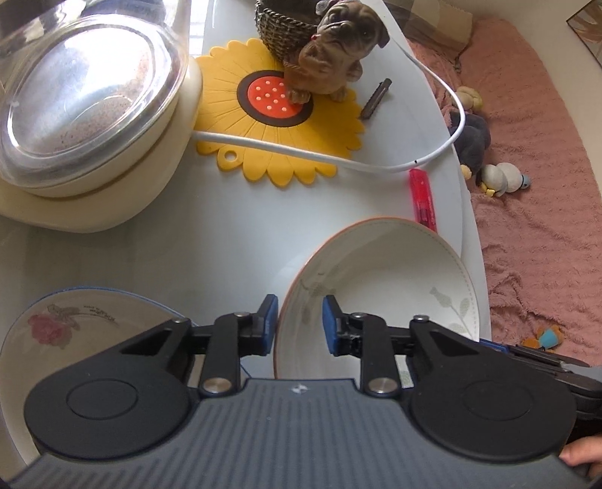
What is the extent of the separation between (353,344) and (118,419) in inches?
3.31

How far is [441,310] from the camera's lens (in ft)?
0.723

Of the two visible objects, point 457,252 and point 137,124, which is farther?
point 457,252

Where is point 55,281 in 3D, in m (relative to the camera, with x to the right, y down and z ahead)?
(-0.169, 0.029, 0.146)

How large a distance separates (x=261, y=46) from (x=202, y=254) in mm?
219

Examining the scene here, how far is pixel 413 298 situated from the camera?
221 millimetres

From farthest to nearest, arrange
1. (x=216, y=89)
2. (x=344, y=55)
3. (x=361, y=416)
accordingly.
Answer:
(x=216, y=89) > (x=344, y=55) > (x=361, y=416)

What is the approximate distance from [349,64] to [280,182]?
114 mm

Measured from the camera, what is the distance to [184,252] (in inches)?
7.19

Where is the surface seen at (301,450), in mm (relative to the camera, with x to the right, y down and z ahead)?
(1, 38, 42)

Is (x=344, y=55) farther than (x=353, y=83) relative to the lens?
No

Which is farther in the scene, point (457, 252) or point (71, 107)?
point (457, 252)

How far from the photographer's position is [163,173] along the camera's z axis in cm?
16.1

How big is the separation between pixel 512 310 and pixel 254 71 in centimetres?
110.7

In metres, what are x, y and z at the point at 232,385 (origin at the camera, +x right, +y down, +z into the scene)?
(-0.015, 0.035, 0.061)

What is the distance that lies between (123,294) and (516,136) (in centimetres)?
146.4

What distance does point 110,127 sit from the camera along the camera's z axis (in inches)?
4.74

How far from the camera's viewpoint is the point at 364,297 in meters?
0.210

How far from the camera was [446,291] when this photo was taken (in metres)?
0.218

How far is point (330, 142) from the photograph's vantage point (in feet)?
0.792

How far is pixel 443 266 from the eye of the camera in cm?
21.5

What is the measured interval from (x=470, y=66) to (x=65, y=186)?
1.696m

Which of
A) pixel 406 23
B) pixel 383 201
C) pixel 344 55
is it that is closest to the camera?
pixel 344 55
